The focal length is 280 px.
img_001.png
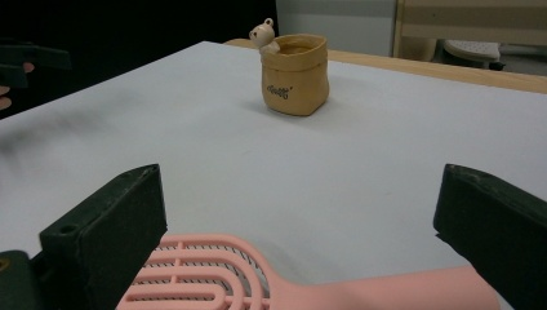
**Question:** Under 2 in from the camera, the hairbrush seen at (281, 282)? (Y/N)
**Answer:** N

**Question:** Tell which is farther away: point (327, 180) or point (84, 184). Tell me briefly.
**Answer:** Looks like point (84, 184).

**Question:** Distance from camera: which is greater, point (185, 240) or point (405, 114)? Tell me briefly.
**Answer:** Point (405, 114) is more distant.

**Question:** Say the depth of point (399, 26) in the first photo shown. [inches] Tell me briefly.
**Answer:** Its depth is about 52.8 in.

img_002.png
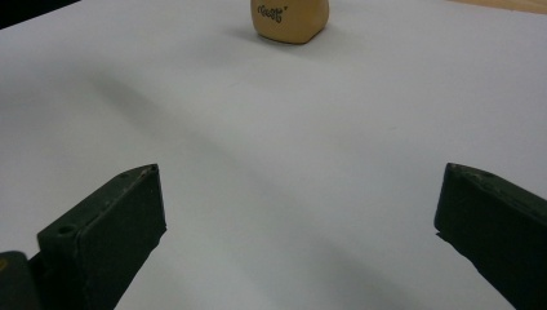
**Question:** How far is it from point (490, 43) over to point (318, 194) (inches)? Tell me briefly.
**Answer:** Approximately 8.9 in.

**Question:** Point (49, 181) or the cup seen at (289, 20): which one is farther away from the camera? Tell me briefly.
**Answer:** the cup seen at (289, 20)

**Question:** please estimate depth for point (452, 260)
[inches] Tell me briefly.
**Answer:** Around 5.3 in.

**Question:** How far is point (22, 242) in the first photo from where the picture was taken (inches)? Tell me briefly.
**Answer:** Depth: 9.7 in.

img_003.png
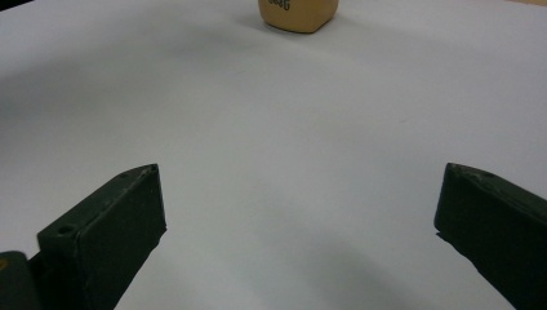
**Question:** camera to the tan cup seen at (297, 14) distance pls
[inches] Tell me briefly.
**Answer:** Approximately 10.7 in.

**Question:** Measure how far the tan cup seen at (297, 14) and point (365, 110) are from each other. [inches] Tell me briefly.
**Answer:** Around 5.2 in.

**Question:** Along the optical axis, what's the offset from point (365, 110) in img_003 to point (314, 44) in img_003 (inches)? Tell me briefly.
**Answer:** 2.7 in farther.

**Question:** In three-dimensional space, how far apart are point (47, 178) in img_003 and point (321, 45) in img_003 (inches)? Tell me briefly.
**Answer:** It comes to 9.9 in.

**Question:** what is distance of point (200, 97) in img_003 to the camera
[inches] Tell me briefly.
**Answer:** Estimated at 9.3 in.

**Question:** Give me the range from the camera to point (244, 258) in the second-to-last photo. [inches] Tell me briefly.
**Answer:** It's roughly 5.9 in from the lens.

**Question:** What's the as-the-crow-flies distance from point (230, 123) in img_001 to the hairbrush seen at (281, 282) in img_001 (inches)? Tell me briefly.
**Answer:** About 9.3 in, straight-line.

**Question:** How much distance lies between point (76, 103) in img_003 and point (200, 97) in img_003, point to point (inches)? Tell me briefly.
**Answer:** It comes to 4.7 in.

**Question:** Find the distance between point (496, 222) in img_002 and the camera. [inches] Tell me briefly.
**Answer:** Close to 2.7 in.

